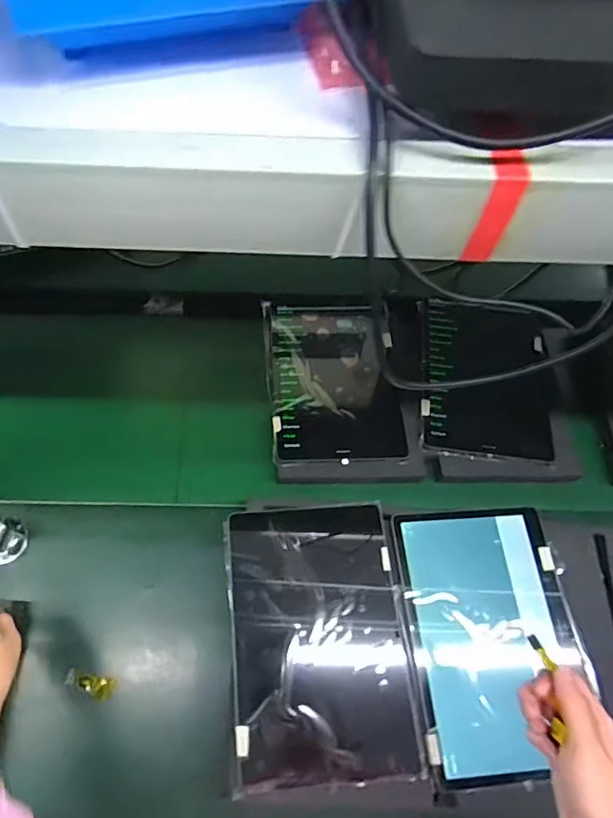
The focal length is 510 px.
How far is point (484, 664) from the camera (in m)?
0.495
